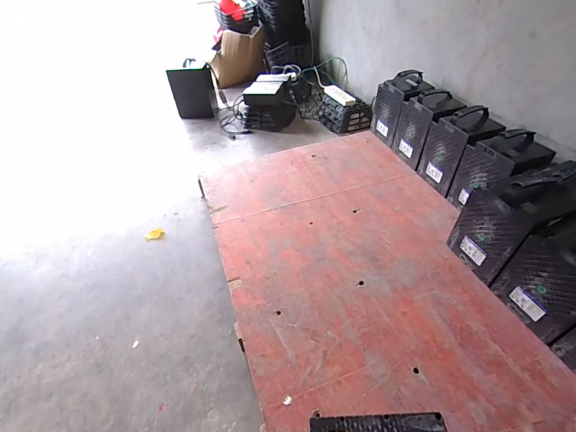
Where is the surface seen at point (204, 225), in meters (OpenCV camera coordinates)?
(-0.338, 0.037, 1.249)

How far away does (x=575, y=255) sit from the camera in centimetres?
63.2

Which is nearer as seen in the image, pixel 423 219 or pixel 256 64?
pixel 423 219

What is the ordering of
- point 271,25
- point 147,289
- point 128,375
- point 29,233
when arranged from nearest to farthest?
point 128,375
point 147,289
point 29,233
point 271,25

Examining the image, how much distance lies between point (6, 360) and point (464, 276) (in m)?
1.38

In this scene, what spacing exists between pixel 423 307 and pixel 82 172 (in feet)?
5.77

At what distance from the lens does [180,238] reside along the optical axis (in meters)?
1.21

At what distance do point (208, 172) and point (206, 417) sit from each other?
2.946 ft

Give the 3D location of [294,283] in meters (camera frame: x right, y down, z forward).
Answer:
(0.019, 0.202, 0.923)

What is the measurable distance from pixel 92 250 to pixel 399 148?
51.69 inches

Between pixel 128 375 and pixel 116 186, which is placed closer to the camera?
pixel 128 375

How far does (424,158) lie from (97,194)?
1473 mm

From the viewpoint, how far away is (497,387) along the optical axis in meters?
0.70

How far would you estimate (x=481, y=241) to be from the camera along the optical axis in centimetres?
84.7

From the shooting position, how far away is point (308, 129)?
1.72 metres

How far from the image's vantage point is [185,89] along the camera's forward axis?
1.73m

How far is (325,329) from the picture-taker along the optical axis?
819mm

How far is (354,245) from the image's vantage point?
102.1 centimetres

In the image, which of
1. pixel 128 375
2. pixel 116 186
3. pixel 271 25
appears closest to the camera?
pixel 128 375

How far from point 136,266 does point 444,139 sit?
1.19 m

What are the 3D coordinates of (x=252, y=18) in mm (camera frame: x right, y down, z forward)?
(-244, -1338, 2090)

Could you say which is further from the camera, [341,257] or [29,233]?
[29,233]

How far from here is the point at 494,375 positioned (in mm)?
720
